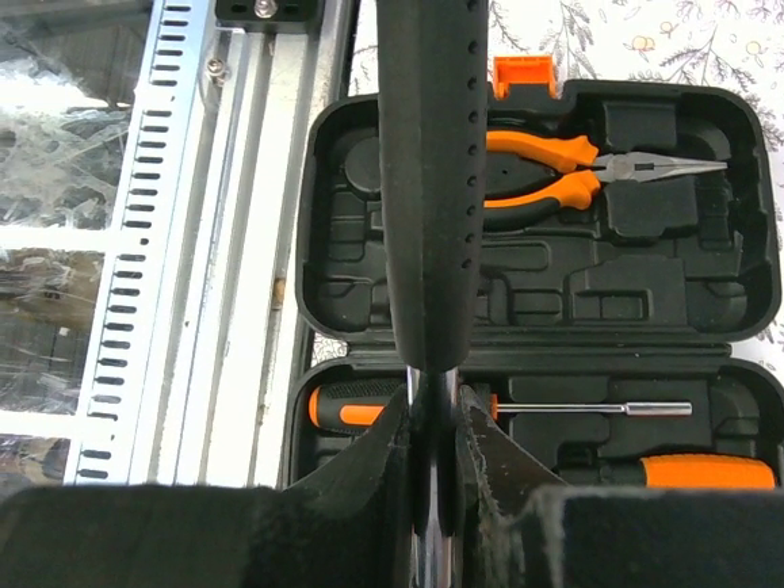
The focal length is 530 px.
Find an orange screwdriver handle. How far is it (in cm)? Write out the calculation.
Location: (674, 470)
Edge pixels: (645, 471), (772, 471)
Size in the image = 772 - 645 = 127 px
Real size ≈ 6.2 cm
Distance = focal length · real size / size in the image = 530 · 6.2 / 127 = 25.9 cm
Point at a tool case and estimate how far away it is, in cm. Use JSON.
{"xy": [615, 301], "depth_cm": 28.5}
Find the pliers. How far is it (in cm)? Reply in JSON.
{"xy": [573, 190], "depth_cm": 29.1}
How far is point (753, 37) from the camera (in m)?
0.33
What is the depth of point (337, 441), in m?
0.29
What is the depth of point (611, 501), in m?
0.03
